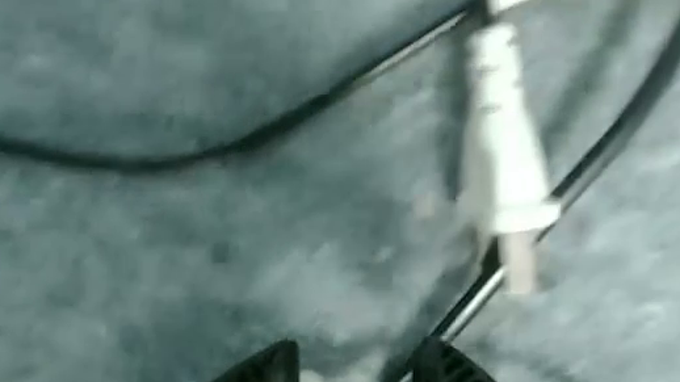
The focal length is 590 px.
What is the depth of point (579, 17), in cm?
12.5
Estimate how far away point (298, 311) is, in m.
0.14
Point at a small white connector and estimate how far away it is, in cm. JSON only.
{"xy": [508, 189], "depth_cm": 12.1}
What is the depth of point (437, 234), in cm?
13.7
